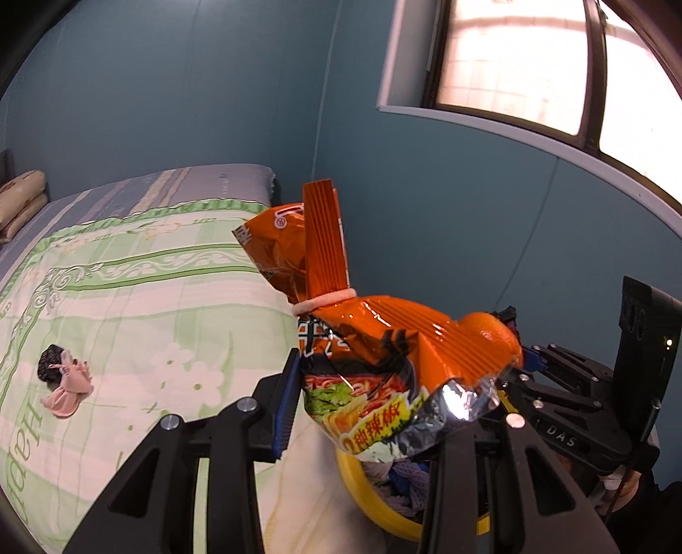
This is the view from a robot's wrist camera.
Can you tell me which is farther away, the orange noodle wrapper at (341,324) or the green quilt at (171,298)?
Of the orange noodle wrapper at (341,324) and the green quilt at (171,298), the camera is farther from the green quilt.
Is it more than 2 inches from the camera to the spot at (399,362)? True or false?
True
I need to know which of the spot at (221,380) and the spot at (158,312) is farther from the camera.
Seen from the camera, of the spot at (221,380) and the spot at (158,312) the further one is the spot at (158,312).
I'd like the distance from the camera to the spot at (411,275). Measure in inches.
The camera sees the spot at (411,275) at a depth of 27.7 inches.
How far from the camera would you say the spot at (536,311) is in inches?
The distance from the camera to the spot at (536,311) comes out to 13.5 inches.
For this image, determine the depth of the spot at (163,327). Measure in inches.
Looking through the camera, the spot at (163,327) is about 13.4 inches away.
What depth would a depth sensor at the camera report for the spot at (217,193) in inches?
Seen from the camera, the spot at (217,193) lies at a depth of 35.7 inches.
